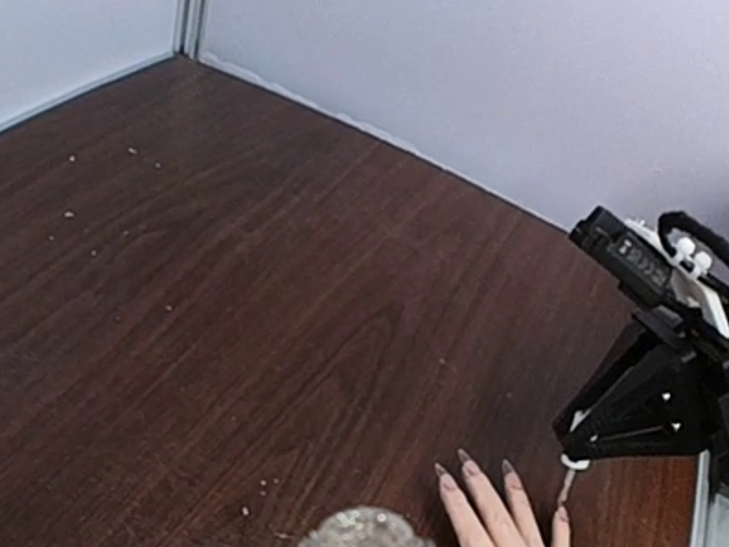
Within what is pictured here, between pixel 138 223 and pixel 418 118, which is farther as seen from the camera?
pixel 418 118

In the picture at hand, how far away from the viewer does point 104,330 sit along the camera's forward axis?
1.282 feet

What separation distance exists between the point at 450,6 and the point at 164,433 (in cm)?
52.4

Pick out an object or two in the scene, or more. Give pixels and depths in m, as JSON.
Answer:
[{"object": "thin pale brush", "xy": [566, 485], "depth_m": 0.383}]

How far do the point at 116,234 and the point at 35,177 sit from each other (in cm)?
11.5

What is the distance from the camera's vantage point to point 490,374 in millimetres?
450

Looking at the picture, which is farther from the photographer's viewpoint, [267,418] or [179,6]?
[179,6]

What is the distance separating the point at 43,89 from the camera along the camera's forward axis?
597 millimetres

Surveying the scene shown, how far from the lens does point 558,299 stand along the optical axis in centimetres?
54.3

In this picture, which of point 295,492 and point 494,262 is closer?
point 295,492

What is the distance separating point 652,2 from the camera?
535mm

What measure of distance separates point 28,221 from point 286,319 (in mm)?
229

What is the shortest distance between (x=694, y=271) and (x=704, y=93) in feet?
1.252

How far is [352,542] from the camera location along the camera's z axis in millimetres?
68

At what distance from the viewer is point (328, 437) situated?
1.225 ft

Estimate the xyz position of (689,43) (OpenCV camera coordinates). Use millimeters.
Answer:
(322, -235, 536)

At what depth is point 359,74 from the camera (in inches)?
28.27

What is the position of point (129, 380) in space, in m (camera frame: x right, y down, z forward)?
(-0.148, 0.065, 0.366)
